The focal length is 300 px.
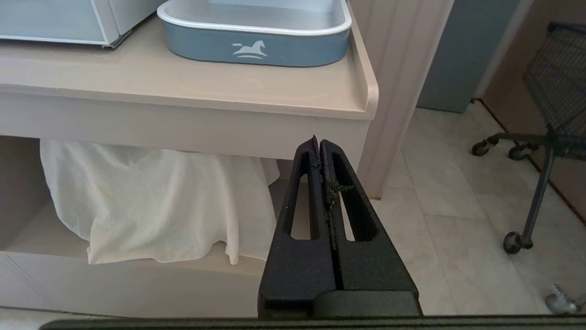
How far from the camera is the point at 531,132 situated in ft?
5.57

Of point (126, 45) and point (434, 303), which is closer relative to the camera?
point (126, 45)

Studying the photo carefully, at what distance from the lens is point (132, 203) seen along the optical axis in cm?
69.3

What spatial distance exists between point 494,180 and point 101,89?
5.801ft

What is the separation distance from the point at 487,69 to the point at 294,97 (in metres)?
2.13

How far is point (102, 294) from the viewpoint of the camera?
2.837ft

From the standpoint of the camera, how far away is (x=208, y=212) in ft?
2.28

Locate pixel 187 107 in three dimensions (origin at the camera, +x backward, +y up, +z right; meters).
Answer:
(-0.419, 0.081, -0.150)

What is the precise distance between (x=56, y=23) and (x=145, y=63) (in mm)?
151

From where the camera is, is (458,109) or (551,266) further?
(458,109)

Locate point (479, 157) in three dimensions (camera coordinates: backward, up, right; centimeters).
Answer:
(-169.0, 4.2, 105.0)

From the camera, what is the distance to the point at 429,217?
137.4 centimetres

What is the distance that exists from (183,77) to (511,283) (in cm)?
140.1

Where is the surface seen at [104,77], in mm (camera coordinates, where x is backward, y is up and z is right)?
(-437, 129, -282)

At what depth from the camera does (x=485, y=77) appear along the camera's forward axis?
205.7cm

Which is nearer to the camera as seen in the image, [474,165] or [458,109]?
[474,165]

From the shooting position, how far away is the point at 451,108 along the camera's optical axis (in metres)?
2.11

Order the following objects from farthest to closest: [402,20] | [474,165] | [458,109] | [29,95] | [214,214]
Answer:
1. [458,109]
2. [474,165]
3. [402,20]
4. [214,214]
5. [29,95]

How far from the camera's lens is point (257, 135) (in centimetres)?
44.7

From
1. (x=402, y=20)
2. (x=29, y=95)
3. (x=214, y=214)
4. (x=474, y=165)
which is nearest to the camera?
(x=29, y=95)

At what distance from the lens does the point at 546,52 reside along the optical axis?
1.33 metres

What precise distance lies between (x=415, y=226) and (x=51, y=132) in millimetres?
1309

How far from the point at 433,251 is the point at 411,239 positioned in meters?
0.10
